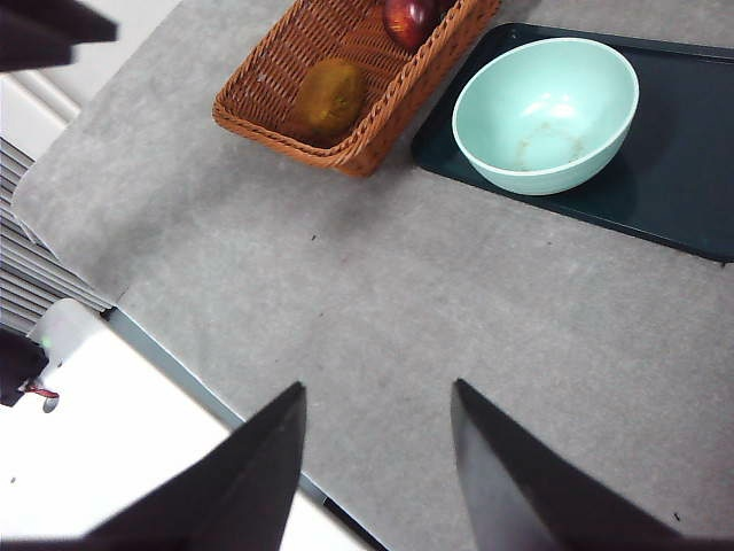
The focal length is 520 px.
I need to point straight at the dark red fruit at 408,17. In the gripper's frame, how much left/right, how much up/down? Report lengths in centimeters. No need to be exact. right by 3 cm / up by 12 cm
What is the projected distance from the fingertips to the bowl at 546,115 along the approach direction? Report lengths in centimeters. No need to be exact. roughly 31 cm
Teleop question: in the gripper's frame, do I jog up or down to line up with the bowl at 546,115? up
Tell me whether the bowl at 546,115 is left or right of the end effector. right
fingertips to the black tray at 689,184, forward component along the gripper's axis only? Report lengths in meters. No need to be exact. roughly 0.23 m
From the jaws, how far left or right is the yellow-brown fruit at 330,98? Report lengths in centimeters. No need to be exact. left by 4 cm
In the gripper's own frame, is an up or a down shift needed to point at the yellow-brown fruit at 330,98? up
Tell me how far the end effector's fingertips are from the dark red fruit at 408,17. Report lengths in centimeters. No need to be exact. roughly 41 cm
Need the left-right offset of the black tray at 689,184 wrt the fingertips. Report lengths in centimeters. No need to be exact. right by 20 cm
